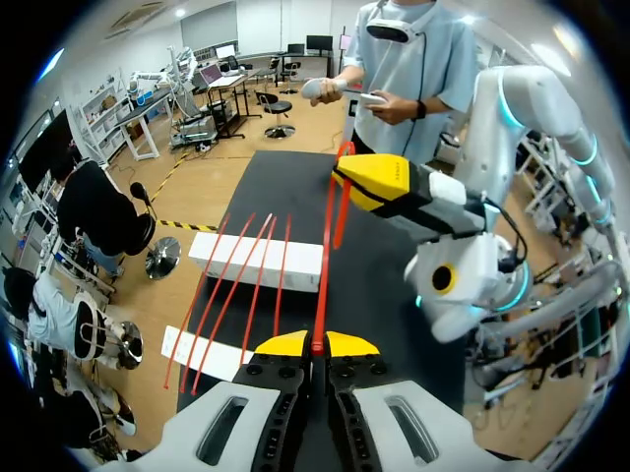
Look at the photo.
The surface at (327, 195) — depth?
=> About 0.629 m.
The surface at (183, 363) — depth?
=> About 0.263 m.
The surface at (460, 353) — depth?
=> About 0.385 m.
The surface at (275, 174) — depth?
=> About 0.672 m.
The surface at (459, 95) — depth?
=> About 0.418 m.
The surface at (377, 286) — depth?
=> About 0.481 m.
